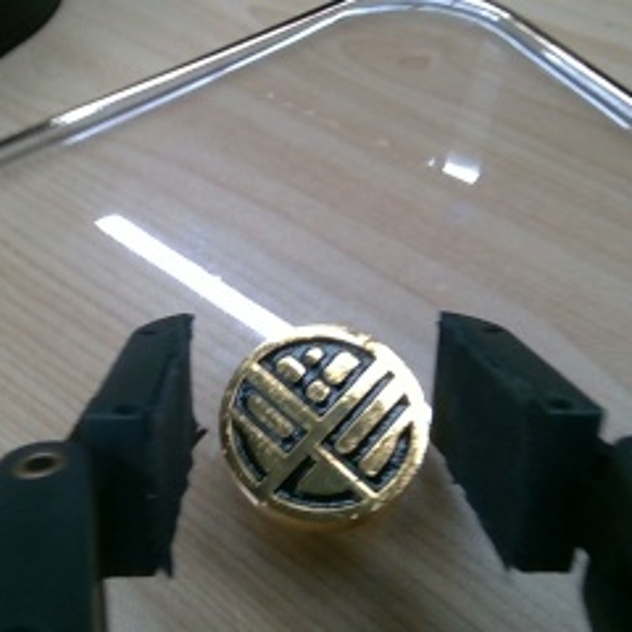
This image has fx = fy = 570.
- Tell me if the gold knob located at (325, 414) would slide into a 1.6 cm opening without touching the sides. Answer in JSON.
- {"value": false}
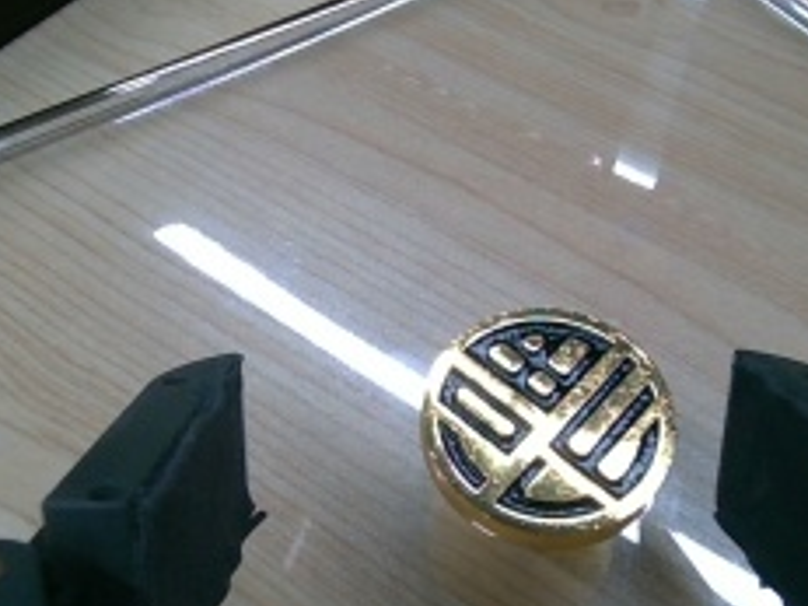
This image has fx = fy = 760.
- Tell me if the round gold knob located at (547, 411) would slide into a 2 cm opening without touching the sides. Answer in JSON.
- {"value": false}
